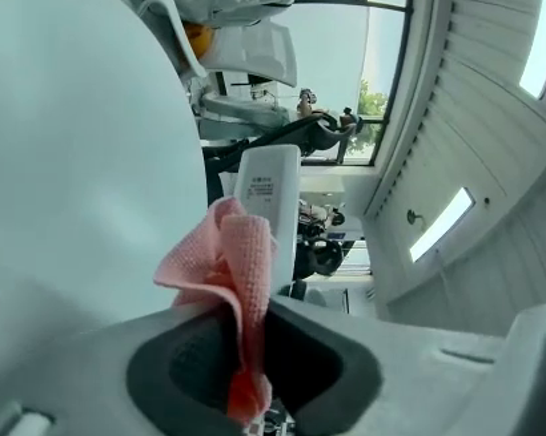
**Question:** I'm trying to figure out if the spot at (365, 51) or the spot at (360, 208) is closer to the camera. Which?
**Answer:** spot at (365, 51)

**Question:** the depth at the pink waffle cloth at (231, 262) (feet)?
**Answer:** 0.3

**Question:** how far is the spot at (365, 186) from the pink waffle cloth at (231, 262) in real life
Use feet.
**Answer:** 13.6

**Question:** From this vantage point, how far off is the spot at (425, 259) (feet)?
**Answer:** 8.4

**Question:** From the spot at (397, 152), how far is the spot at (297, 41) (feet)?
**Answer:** 7.5

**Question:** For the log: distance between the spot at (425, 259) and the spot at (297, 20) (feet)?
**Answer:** 11.8

